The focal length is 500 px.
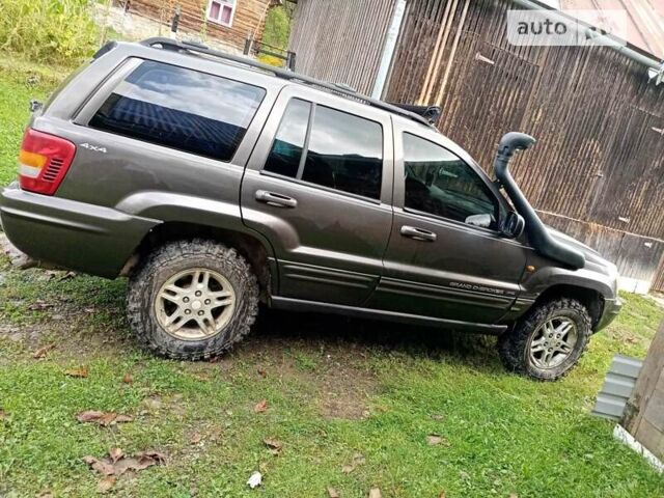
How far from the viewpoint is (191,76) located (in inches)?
124

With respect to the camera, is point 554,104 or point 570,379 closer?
point 570,379

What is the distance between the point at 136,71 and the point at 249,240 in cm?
124

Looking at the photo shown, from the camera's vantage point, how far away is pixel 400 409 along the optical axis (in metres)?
3.40

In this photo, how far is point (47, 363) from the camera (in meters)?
3.02

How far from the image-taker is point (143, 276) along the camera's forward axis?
10.4ft

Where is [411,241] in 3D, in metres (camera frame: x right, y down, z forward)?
(0.57, -0.06, 3.61)

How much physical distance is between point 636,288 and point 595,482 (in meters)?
9.16

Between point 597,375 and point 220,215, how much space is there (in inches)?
157

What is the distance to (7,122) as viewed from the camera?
25.1 feet

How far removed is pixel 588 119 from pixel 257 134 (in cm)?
804

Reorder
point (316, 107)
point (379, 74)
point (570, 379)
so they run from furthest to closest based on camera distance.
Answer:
1. point (379, 74)
2. point (570, 379)
3. point (316, 107)

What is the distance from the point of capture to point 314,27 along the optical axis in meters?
11.4

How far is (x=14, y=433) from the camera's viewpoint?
8.02ft

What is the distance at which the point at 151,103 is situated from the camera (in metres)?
3.04

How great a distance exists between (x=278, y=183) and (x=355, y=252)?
0.74 meters

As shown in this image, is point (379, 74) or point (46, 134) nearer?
point (46, 134)

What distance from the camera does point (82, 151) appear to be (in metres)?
2.84

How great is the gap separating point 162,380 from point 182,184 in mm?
1215

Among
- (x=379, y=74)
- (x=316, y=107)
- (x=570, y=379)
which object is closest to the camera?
(x=316, y=107)

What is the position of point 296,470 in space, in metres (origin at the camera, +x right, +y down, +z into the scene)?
(-0.19, 1.16, 2.63)

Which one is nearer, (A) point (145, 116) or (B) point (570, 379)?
(A) point (145, 116)

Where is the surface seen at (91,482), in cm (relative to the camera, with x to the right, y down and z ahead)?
(-109, 106, 228)
